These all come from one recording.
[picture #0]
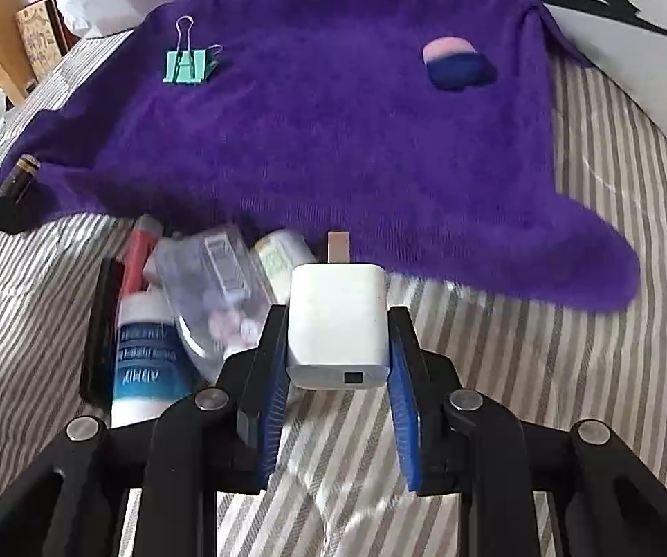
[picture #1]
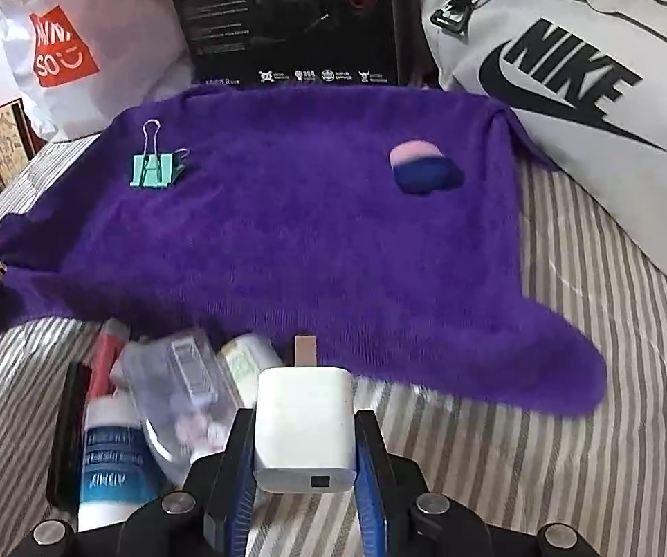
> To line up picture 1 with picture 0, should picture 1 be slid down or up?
up
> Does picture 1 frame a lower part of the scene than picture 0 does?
no
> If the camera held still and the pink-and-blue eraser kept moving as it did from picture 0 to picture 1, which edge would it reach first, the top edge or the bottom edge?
the bottom edge
